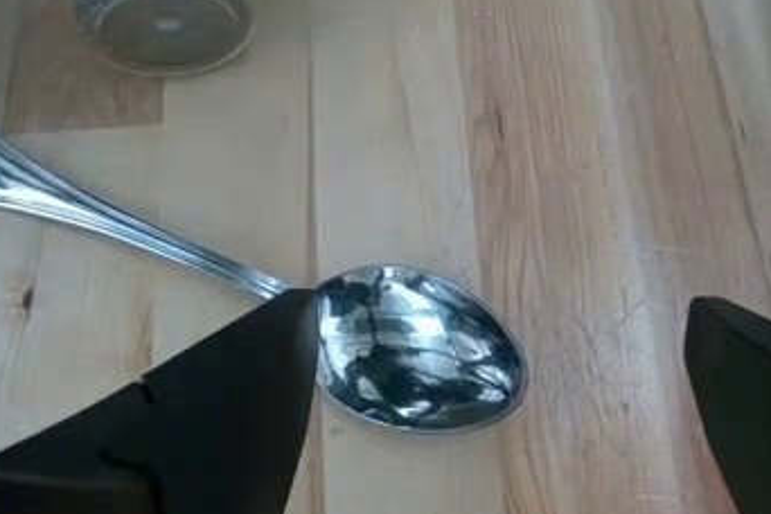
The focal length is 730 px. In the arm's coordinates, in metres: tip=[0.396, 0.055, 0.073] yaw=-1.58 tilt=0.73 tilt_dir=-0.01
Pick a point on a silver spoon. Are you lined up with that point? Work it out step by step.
Silver spoon: at (411, 350)
Going straight down, the gripper lands at: (482, 380)
Offset right in the image ≈ -0.016 m
Offset up in the image ≈ 0.008 m
Image right, in the arm's axes = (cos(yaw), sin(yaw)) = (cos(-1.58), sin(-1.58)) = (-0.009, -1.000)
Image up, in the arm's axes = (-sin(yaw), cos(yaw)) = (1.000, -0.009)
Move = offset right × image right + offset up × image up = -0.016 × (-0.009, -1.000) + 0.008 × (1.000, -0.009) = (0.008, 0.016) m
Goal = tip + move = (0.396, 0.055) + (0.008, 0.016) = (0.404, 0.071) m
Length of the move = √(0.008² + 0.016²) = 0.018 m
Lined up (within 0.02 m)? 0.018 < 0.02, so yes
